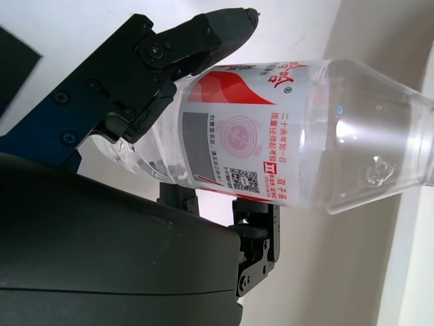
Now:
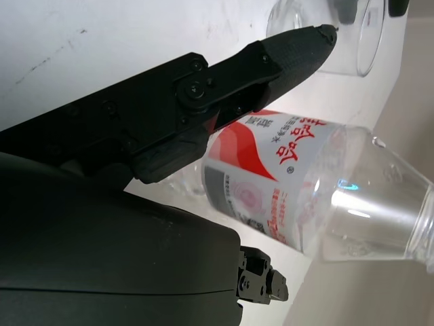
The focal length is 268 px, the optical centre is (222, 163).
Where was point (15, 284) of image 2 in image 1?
on the gripper
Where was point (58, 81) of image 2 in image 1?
out of view
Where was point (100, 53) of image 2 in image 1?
out of view
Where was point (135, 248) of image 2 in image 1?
on the gripper
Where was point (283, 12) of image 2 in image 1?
out of view
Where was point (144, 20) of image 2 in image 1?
out of view
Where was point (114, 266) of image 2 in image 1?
on the gripper
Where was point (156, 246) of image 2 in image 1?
on the gripper
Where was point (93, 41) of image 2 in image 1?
out of view
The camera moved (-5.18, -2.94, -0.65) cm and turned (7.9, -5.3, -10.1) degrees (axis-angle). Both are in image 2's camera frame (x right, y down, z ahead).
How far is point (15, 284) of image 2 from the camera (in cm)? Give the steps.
In image 1: it moves with the camera, so can't triangulate
Depth by eye ≈ 4.4 cm
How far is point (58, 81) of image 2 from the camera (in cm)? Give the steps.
In image 1: out of view, so can't triangulate
Depth by eye ≈ 12.7 cm
